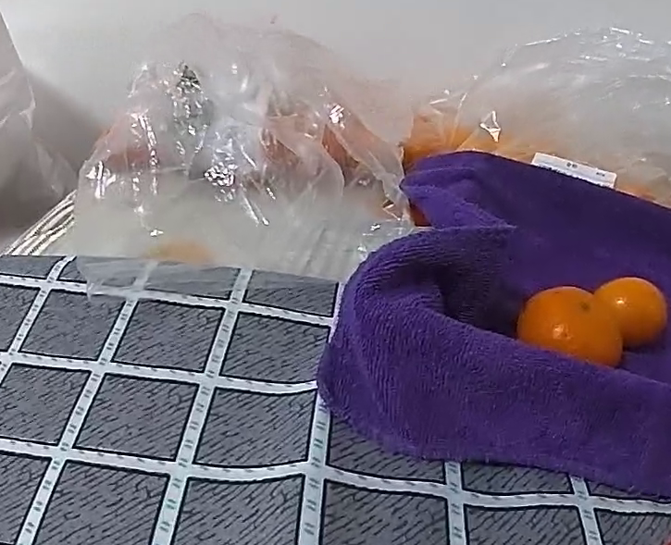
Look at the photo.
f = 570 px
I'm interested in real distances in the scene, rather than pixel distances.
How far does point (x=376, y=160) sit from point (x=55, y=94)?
roughly 15.3in
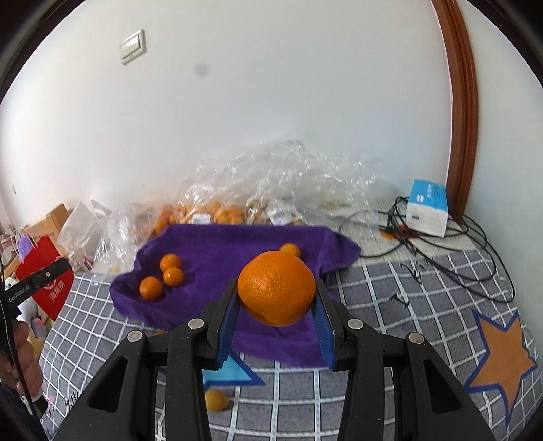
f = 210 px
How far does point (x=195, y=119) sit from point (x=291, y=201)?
roughly 11.8in
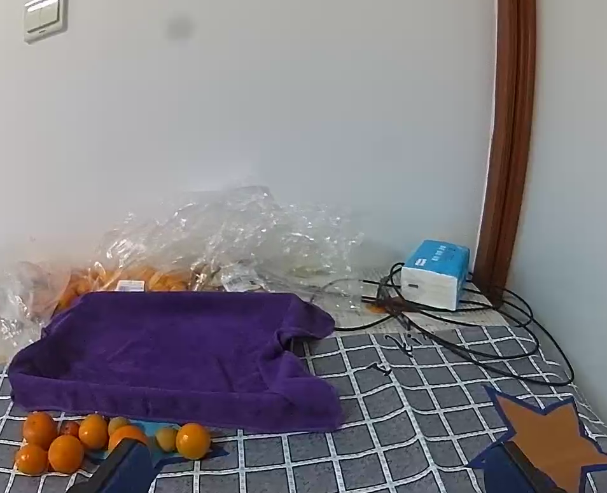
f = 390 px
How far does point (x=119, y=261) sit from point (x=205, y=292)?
roughly 7.1in
